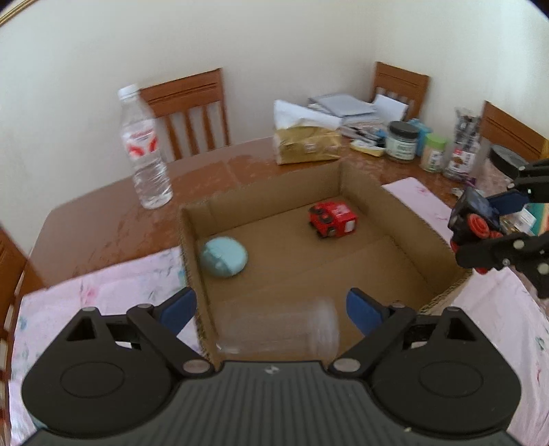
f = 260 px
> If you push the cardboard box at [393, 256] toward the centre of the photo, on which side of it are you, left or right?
right
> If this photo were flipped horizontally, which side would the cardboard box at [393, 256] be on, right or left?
left
